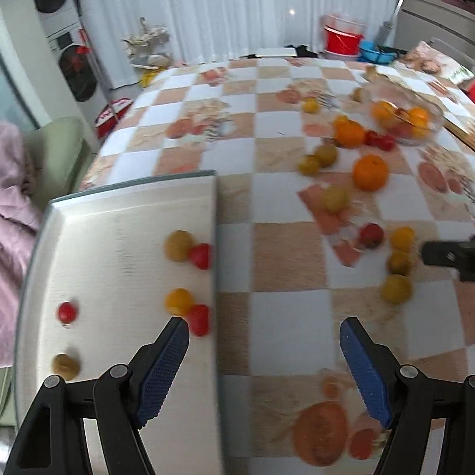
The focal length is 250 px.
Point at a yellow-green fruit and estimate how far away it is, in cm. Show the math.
Pixel: (335, 196)
Edge pixels: (325, 188), (344, 208)
Size in the image = √((344 - 325)² + (208 - 188)²) = 28 px
True size ≈ 2.6 cm
Distance = focal length · true size / size in the image = 250 · 2.6 / 28 = 23.2 cm
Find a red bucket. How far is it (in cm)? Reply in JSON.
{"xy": [344, 44], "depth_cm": 143.5}
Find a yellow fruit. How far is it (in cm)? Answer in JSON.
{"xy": [396, 291], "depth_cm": 17.5}
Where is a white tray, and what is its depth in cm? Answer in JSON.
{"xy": [99, 254], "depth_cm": 21.7}
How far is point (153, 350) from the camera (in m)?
0.081
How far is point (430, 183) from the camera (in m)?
0.247
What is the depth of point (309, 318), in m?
0.189
